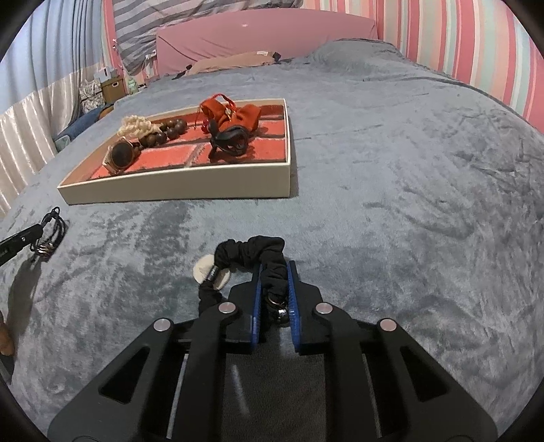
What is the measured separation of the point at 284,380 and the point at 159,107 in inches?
28.92

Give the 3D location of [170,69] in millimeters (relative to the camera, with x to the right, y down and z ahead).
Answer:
(-926, -1336, 1397)

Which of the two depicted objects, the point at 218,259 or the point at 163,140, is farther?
the point at 163,140

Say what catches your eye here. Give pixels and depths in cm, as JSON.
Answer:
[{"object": "tray", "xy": [176, 190], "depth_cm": 18.3}, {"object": "black scrunchie", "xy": [251, 251], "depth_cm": 12.4}]

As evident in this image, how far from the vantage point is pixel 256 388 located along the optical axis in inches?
3.35

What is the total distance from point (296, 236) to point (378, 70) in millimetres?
766

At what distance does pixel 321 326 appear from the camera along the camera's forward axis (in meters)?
0.07

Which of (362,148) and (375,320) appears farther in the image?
(362,148)

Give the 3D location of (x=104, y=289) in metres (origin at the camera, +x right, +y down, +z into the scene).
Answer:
(-0.133, 0.058, 0.119)

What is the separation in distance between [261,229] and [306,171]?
90mm

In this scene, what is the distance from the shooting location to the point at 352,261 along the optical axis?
13.6 cm

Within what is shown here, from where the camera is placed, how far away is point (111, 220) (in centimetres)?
17.4

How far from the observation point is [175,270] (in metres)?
0.14

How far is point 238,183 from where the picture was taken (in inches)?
6.95

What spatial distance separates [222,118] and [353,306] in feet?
0.89

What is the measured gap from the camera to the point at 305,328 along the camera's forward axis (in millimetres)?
68

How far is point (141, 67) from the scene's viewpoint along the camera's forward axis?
1.40 meters

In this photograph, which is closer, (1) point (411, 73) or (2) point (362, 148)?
(2) point (362, 148)
